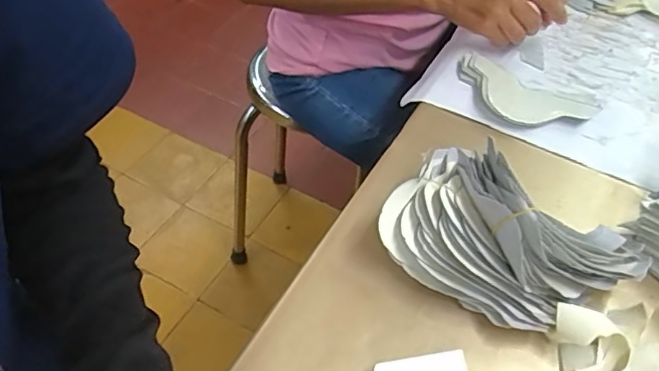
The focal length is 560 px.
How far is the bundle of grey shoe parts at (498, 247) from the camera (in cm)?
44.7
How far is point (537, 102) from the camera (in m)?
0.607
